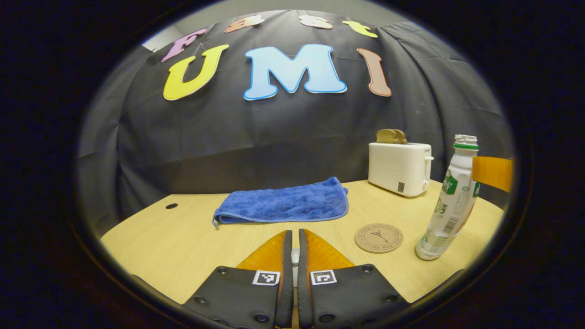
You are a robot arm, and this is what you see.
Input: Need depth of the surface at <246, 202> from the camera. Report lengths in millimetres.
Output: 387 mm
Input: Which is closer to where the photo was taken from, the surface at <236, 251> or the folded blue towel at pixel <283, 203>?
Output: The surface at <236, 251>
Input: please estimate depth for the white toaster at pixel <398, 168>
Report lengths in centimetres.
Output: 35.4 cm
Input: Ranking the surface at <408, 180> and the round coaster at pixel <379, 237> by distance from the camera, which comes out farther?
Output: The surface at <408, 180>
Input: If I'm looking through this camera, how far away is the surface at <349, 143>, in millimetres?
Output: 521 mm
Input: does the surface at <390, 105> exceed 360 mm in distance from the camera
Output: Yes
